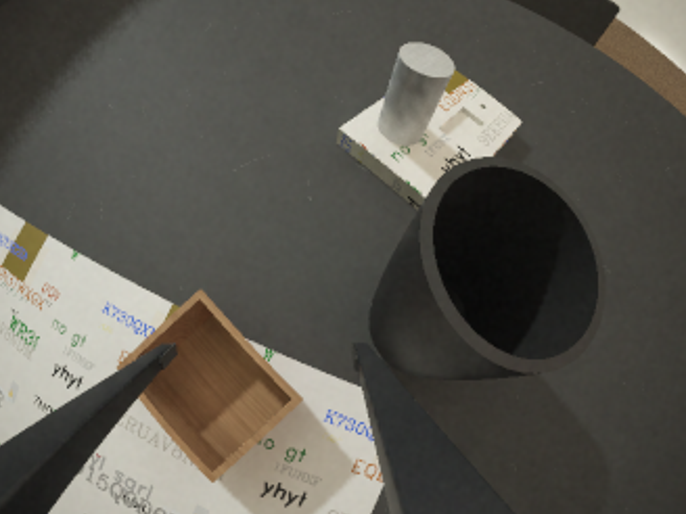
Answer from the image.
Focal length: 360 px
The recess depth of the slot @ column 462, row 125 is 0.006 metres.
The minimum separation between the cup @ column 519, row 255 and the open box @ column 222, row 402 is 0.048 metres.
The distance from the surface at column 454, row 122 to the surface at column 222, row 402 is 0.265 metres.
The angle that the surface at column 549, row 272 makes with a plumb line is 2°.
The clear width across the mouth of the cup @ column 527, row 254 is 0.073 metres.
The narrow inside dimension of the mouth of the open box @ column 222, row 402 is 0.053 metres.
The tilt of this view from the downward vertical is 23°.
